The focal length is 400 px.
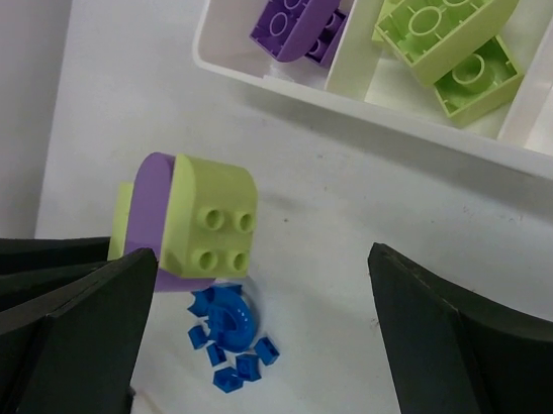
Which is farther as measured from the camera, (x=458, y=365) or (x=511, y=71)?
(x=511, y=71)

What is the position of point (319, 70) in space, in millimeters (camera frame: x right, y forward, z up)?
(27, 249, 86)

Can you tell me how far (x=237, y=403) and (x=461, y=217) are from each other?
0.207 meters

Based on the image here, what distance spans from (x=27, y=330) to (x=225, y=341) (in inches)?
8.95

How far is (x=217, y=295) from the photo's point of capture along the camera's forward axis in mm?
288

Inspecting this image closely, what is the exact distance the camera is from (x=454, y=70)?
172 millimetres

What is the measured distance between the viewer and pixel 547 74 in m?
0.155

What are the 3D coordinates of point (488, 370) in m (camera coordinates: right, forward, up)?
(0.036, 0.067, -0.027)

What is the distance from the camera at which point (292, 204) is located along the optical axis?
0.264 meters

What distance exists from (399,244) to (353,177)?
4.8 cm

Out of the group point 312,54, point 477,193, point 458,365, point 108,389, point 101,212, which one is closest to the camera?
point 458,365

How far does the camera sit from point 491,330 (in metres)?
0.070

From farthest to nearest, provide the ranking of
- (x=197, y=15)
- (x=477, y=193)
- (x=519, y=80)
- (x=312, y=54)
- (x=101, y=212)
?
(x=101, y=212) → (x=197, y=15) → (x=312, y=54) → (x=477, y=193) → (x=519, y=80)

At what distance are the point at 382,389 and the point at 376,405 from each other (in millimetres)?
10

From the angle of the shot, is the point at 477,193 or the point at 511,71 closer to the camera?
the point at 511,71

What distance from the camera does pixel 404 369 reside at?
0.111 metres

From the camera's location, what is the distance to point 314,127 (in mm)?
254

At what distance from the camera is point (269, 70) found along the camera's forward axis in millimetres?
275

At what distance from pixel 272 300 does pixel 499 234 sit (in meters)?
0.147

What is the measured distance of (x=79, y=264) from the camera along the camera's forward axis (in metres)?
0.202

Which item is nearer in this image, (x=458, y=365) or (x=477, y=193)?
(x=458, y=365)

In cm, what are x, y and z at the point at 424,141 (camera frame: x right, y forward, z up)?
(7.7, 20.7, 3.4)

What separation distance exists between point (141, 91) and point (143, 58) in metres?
0.034
